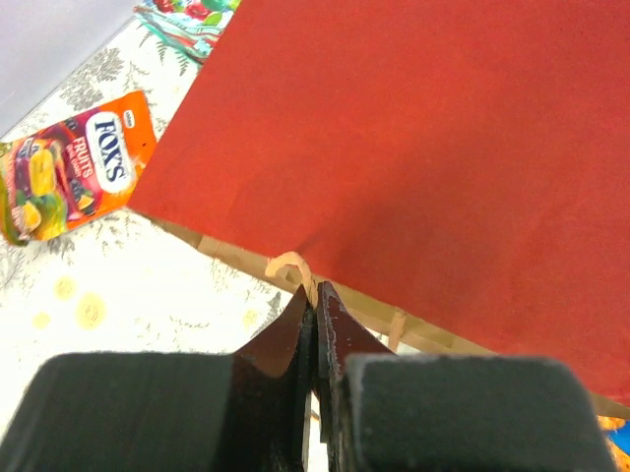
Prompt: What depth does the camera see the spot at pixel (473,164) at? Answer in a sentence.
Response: Along the camera's viewing axis, the spot at pixel (473,164) is 20.3 cm out.

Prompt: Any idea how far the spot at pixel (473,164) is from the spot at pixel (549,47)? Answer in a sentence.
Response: A straight line from the spot at pixel (473,164) to the spot at pixel (549,47) would be 8.6 cm long.

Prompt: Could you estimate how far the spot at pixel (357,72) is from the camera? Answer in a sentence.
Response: From where the picture was taken, the spot at pixel (357,72) is about 23.3 cm away.

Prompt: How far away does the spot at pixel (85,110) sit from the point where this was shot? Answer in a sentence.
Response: Measured from the camera, the spot at pixel (85,110) is 43.7 cm away.

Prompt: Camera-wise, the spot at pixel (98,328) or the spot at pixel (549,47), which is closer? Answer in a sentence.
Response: Between the spot at pixel (98,328) and the spot at pixel (549,47), the lens is nearest to the spot at pixel (549,47).

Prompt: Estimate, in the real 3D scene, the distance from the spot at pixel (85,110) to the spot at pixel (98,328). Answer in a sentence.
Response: Measured point to point, the spot at pixel (85,110) and the spot at pixel (98,328) are 25.0 cm apart.

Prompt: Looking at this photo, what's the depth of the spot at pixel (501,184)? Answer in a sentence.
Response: The distance between the lens and the spot at pixel (501,184) is 19.8 cm.

